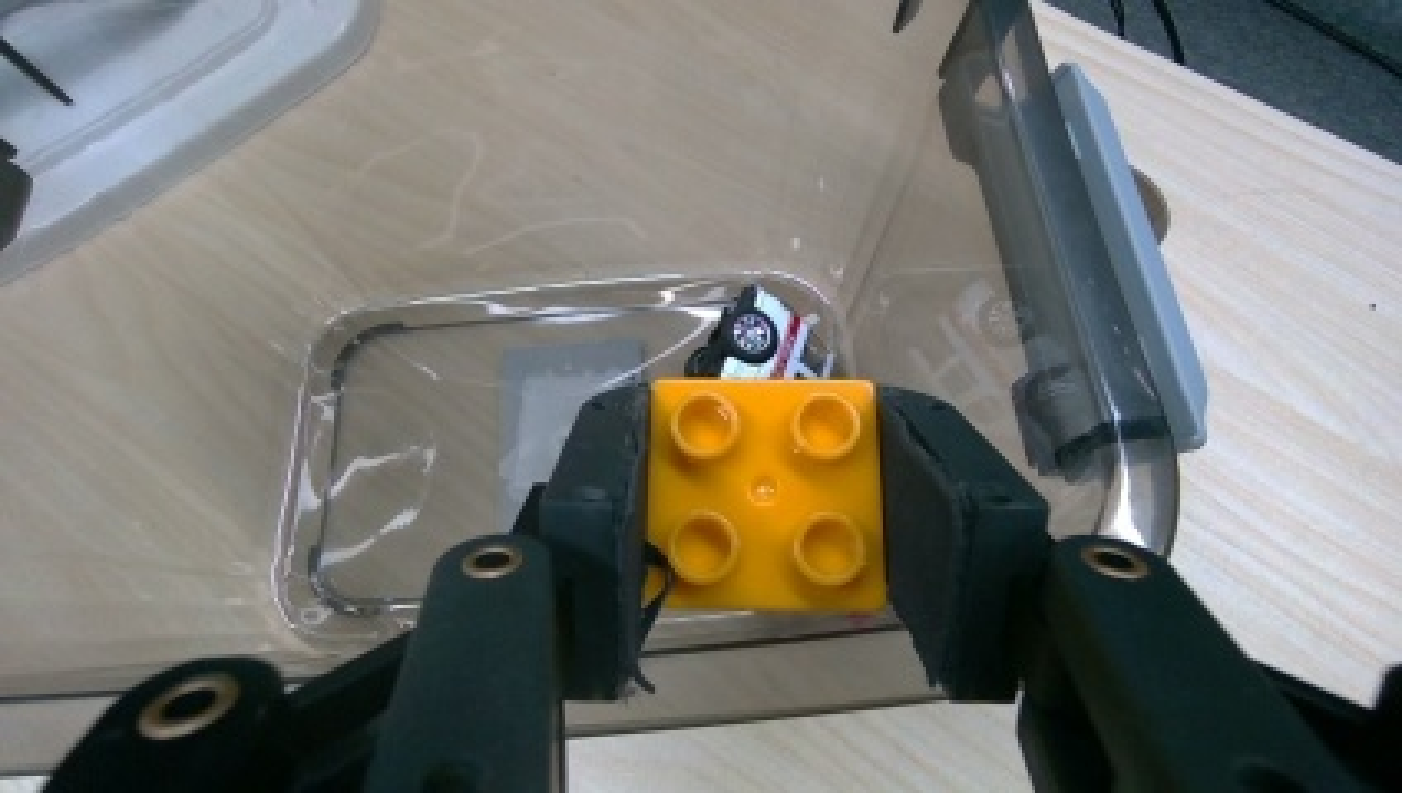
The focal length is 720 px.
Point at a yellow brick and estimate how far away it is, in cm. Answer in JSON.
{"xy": [765, 454], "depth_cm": 9.8}
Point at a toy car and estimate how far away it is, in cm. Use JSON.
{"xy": [762, 341], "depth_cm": 21.0}
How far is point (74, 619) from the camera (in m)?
0.233
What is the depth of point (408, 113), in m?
0.304
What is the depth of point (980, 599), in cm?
7.2
